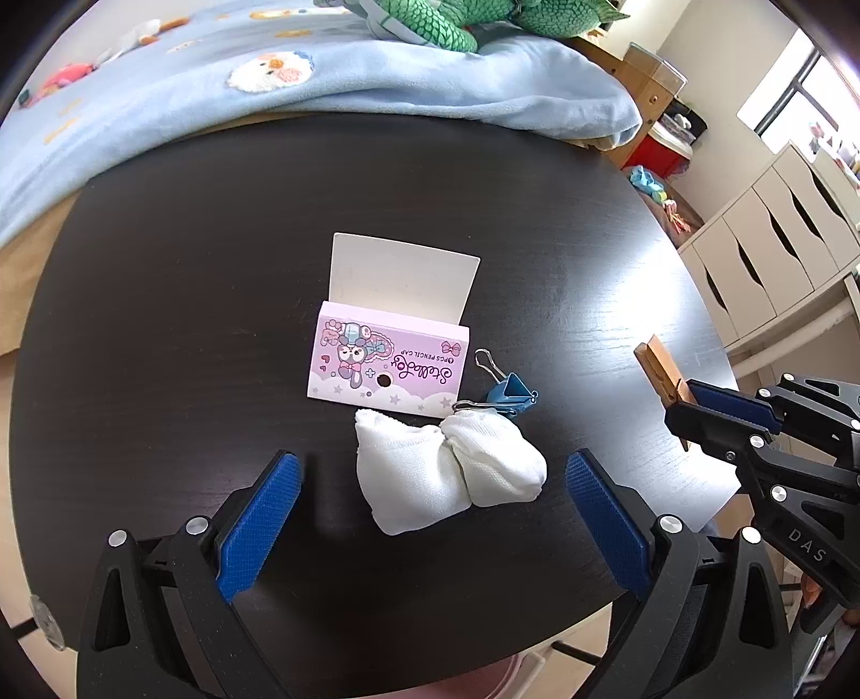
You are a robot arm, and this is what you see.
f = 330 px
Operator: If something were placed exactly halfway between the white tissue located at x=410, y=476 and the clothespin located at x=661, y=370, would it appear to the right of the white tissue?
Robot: yes
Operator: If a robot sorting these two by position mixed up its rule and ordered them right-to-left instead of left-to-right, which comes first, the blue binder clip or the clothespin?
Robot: the clothespin
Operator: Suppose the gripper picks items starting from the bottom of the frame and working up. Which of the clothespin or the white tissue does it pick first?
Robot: the white tissue
